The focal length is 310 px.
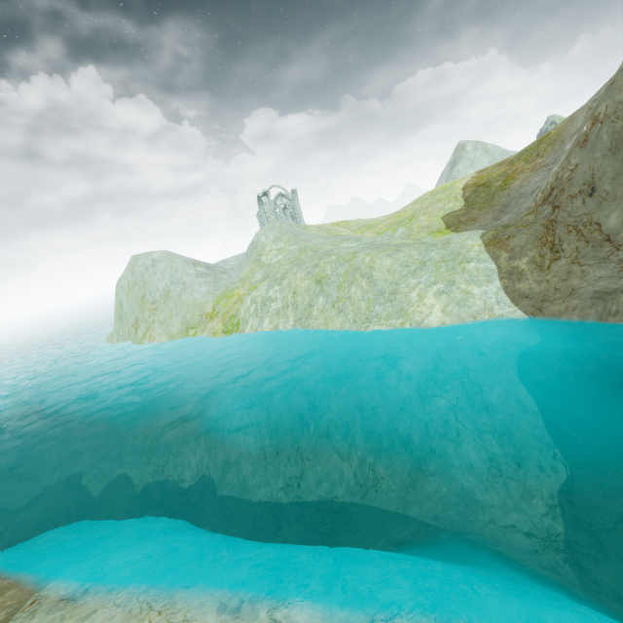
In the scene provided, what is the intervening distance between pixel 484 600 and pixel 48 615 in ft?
27.0

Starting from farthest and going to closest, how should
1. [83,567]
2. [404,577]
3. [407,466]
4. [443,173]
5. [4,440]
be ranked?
[443,173]
[4,440]
[407,466]
[83,567]
[404,577]

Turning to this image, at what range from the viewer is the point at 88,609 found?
6168mm

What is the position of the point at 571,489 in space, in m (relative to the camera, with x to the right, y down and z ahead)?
(8.73, 5.96, 10.45)

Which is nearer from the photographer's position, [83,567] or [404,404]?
[83,567]

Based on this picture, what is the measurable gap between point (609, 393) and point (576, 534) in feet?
16.2

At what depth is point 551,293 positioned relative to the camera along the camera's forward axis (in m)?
13.7

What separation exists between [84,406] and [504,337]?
111ft

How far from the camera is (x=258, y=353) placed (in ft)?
73.0

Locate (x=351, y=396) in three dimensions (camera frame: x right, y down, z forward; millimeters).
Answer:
(2014, 4247, 15531)

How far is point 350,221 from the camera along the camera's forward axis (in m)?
35.5

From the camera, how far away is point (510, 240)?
1630cm

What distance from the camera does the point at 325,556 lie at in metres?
6.75

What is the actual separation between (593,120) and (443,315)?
38.3 ft

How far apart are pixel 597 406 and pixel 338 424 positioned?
33.3 ft

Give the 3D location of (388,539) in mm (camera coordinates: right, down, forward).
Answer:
(2733, 8061, 11000)

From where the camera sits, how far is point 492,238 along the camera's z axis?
17297mm

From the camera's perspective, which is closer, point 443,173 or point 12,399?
point 12,399

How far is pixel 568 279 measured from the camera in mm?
13578

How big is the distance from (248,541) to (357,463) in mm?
7174

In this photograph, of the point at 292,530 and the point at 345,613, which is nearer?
the point at 345,613

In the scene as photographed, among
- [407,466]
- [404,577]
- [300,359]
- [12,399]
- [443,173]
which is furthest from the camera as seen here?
[443,173]

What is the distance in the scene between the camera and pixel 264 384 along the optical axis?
1919 centimetres
